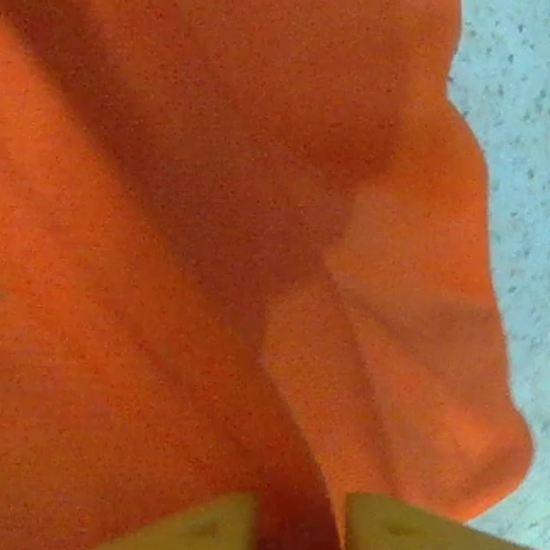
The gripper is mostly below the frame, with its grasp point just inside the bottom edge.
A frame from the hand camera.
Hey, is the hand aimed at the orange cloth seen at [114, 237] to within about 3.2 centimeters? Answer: No.
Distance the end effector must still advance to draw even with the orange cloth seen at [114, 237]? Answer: 2.6 centimeters.
